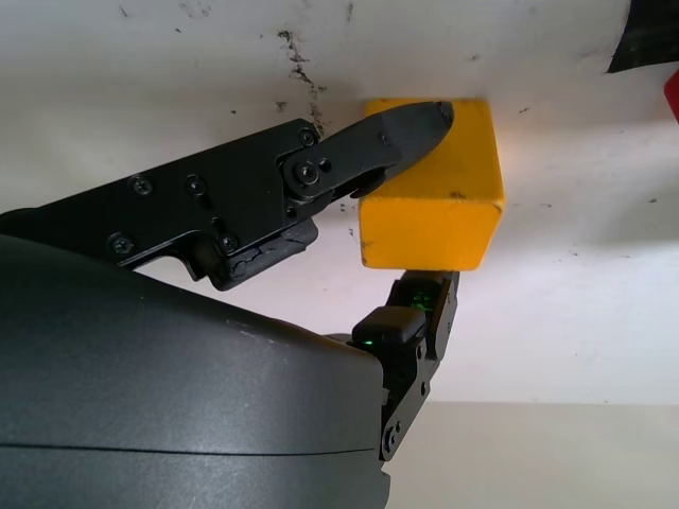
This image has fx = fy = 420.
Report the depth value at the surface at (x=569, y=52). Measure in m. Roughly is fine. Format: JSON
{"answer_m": 0.13}
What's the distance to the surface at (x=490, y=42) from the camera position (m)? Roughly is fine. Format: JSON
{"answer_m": 0.13}
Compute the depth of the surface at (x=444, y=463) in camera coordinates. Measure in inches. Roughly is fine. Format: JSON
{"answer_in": 21}
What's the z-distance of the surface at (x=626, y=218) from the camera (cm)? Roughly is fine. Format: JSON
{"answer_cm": 21}
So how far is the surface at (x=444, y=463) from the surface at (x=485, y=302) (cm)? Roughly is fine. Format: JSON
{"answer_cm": 33}
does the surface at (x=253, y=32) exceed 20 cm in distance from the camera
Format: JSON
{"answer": false}
